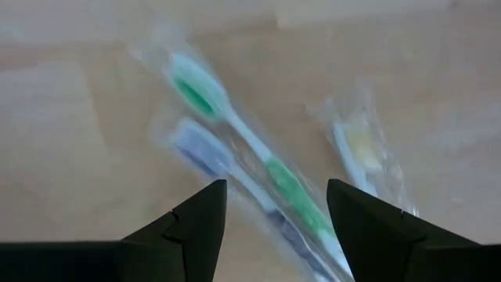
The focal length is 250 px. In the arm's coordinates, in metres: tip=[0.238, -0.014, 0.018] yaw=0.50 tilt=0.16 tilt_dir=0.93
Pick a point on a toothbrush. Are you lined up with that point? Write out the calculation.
Toothbrush: pixel (199, 147)
Spot straight below the gripper: (265, 167)
Error right in the picture ≈ -0.034 m
Error up in the picture ≈ 0.012 m
Picture right, in the arm's axes = (cos(yaw), sin(yaw)) = (cos(0.50), sin(0.50)) = (0.878, 0.479)
Picture up, in the arm's axes = (-sin(yaw), cos(yaw)) = (-0.479, 0.878)
Move = error right * picture right + error up * picture up = -0.034 * (0.878, 0.479) + 0.012 * (-0.479, 0.878) = (-0.036, -0.006) m
Target = tip + move = (0.238, -0.014) + (-0.036, -0.006) = (0.202, -0.020) m
Length of the move = sqrt((-0.036)^2 + (-0.006)^2) = 0.036 m
Lined up (within 0.02 m)? 0.036 >= 0.02, so no
